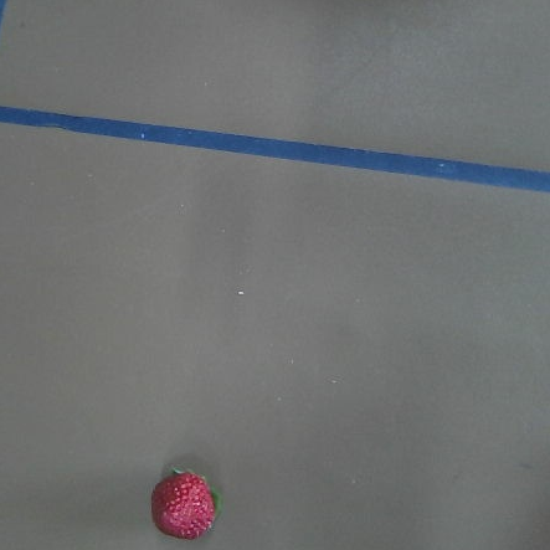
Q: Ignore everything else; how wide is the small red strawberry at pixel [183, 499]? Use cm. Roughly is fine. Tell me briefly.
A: The breadth of the small red strawberry at pixel [183, 499] is about 3cm.
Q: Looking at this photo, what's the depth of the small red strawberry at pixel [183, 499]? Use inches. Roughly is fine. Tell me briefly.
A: The distance from the camera to the small red strawberry at pixel [183, 499] is 11in.
